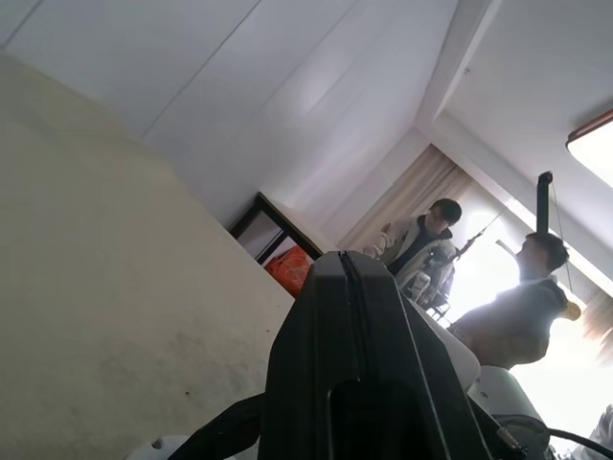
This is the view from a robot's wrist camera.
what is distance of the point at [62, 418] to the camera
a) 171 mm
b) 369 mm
a
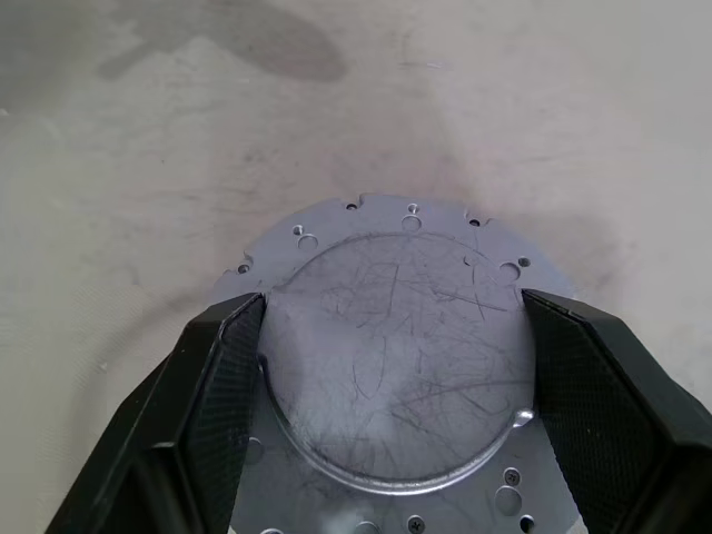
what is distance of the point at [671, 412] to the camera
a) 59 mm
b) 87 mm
a
